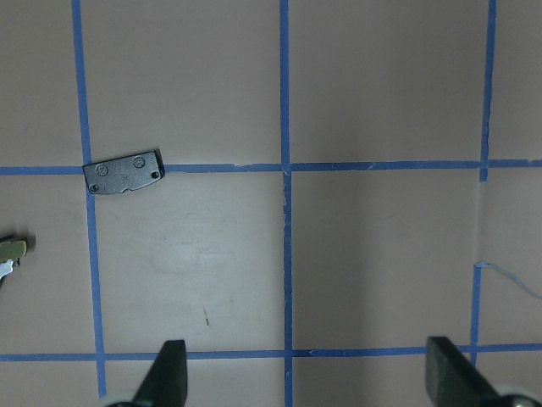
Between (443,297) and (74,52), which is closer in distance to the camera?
(74,52)

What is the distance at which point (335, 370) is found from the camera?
511mm

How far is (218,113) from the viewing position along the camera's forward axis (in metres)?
0.47

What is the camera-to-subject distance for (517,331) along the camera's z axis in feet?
1.67

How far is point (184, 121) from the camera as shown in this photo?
46.8 cm

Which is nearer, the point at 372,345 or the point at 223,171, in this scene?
the point at 223,171

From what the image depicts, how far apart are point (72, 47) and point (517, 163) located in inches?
21.63

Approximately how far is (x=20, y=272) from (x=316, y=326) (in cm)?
37.7

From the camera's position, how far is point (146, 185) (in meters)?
0.47

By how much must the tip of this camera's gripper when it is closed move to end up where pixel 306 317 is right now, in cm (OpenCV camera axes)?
(2.9, 8.6, 34.1)

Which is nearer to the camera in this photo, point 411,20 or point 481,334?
point 411,20

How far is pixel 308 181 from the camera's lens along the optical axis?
0.48 meters

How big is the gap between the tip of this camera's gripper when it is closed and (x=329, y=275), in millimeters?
341

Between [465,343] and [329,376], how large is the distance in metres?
0.18

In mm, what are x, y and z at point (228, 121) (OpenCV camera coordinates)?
(-54, -100, 469)

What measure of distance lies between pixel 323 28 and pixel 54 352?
521 mm

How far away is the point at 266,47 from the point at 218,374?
16.16 inches

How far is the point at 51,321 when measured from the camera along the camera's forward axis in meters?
0.50

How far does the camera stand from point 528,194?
48.6 centimetres

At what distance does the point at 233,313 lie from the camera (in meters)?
0.50

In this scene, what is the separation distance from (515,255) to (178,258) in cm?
42.4

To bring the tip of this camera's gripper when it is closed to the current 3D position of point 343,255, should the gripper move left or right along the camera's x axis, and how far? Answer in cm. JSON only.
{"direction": "right", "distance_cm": 7.5}

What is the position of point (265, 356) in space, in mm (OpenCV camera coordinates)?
(-10, 195, 506)

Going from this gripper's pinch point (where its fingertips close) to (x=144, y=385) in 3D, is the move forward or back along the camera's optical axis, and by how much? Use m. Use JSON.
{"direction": "back", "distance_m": 0.046}

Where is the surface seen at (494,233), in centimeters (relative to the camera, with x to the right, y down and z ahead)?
(27.7, 3.6, 49.1)
